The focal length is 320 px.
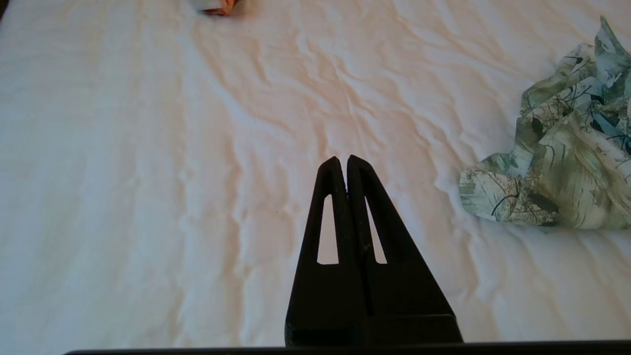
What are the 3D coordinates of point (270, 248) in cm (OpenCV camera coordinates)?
(-5.0, 7.8, 35.7)

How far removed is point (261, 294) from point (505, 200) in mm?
283

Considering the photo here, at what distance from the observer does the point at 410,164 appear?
409 millimetres

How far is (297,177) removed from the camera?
0.40 metres

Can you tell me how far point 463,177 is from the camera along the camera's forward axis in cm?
38.3

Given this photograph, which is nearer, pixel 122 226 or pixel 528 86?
pixel 122 226

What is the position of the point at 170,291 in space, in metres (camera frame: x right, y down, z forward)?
(-0.152, 0.119, 0.332)

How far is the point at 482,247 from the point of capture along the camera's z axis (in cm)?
35.3

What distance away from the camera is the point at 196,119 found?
0.45 m

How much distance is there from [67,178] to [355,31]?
0.48 metres

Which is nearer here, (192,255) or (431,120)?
(192,255)

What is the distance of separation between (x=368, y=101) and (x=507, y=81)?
0.710 feet

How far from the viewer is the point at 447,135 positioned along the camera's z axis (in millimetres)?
431

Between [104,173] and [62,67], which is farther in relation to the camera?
[62,67]

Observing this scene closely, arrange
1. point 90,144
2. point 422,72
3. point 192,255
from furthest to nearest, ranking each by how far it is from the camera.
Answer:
point 422,72 → point 90,144 → point 192,255

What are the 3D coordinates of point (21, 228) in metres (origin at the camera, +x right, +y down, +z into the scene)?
(-0.343, 0.058, 0.366)

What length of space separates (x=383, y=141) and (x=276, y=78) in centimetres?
19.6

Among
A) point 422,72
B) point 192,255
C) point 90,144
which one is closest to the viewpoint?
point 192,255

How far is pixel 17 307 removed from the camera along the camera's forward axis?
12.68 inches

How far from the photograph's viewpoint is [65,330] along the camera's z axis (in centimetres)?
31.1

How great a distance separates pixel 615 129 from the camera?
0.37 metres

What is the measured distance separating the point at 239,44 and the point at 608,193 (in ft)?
1.78

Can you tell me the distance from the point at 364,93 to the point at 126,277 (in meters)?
0.39
